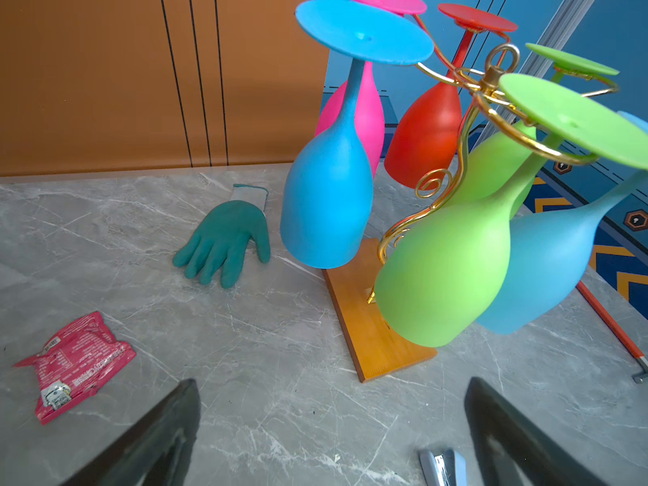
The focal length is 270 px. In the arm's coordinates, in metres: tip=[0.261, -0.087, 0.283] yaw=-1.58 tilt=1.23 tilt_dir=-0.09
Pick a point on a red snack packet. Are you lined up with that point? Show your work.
Red snack packet: at (82, 357)
Spot straight below the gripper: (277, 477)
Offset right in the picture ≈ -0.227 m
Offset up in the picture ≈ 0.096 m
Picture right, in the arm's axes = (cos(yaw), sin(yaw)) = (cos(-1.58), sin(-1.58)) = (-0.009, -1.000)
Picture up, in the arm's axes = (-sin(yaw), cos(yaw)) = (1.000, -0.009)
Move = offset right × picture right + offset up × picture up = -0.227 × (-0.009, -1.000) + 0.096 × (1.000, -0.009) = (0.098, 0.226) m
Target = tip + move = (0.261, -0.087) + (0.098, 0.226) = (0.359, 0.139) m
Distance to move = √(0.098² + 0.226²) = 0.246 m
Lined up (within 0.02 m)? 0.246 ≥ 0.02, so no
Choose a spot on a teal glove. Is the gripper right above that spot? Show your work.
Teal glove: at (234, 223)
Spot straight below the gripper: (277, 477)
Offset right in the picture ≈ -0.113 m
Offset up in the picture ≈ 0.310 m
Picture right, in the arm's axes = (cos(yaw), sin(yaw)) = (cos(-1.58), sin(-1.58)) = (-0.009, -1.000)
Picture up, in the arm's axes = (-sin(yaw), cos(yaw)) = (1.000, -0.009)
Move = offset right × picture right + offset up × picture up = -0.113 × (-0.009, -1.000) + 0.310 × (1.000, -0.009) = (0.311, 0.110) m
Target = tip + move = (0.261, -0.087) + (0.311, 0.110) = (0.572, 0.023) m
Distance to move = √(0.311² + 0.110²) = 0.330 m
Lined up (within 0.02 m)? 0.330 ≥ 0.02, so no
